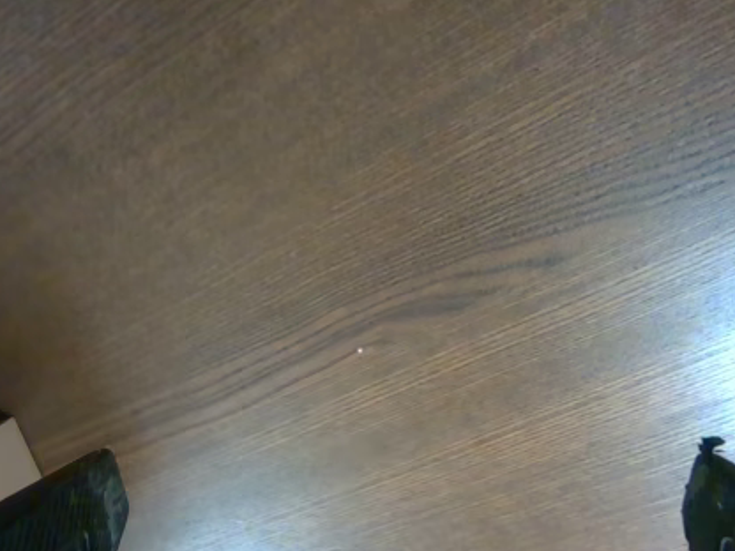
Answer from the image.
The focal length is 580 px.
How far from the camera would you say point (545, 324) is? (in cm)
27.7 cm

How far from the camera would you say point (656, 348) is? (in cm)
27.0 cm

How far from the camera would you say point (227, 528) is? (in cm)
35.6 cm

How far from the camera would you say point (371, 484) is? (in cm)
32.6 cm

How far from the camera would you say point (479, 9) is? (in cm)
24.1 cm

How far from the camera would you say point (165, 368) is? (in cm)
32.9 cm

